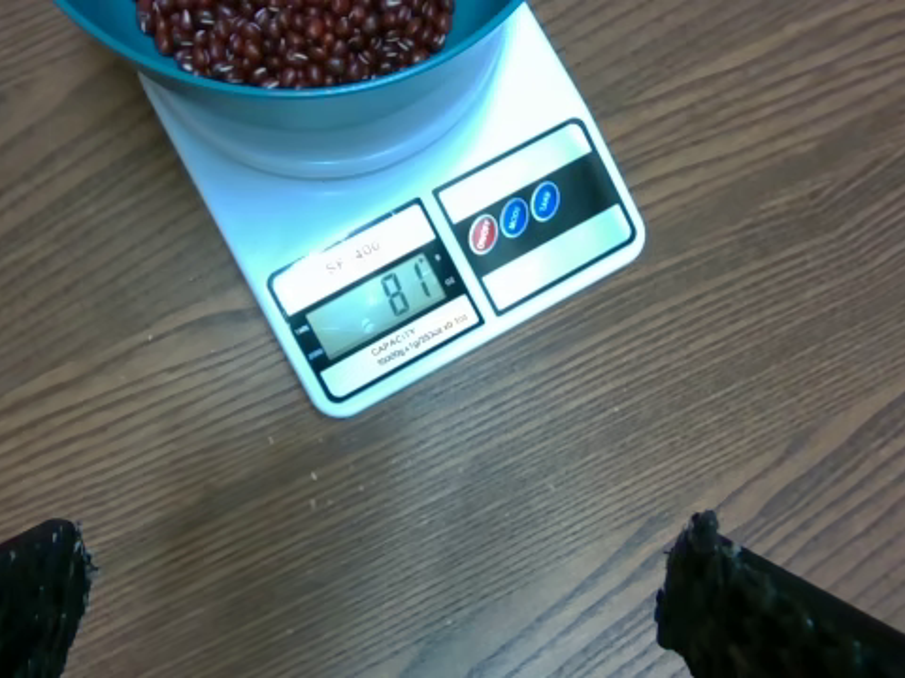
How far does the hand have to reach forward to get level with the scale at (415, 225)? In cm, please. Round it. Around 16cm to go.
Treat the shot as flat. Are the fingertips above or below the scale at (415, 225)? The fingertips appear below the scale at (415, 225) in the shot.
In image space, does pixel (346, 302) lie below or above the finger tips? In the frame, pixel (346, 302) is above the finger tips.
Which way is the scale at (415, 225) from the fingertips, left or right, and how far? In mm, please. Best guess: 12mm to the right.
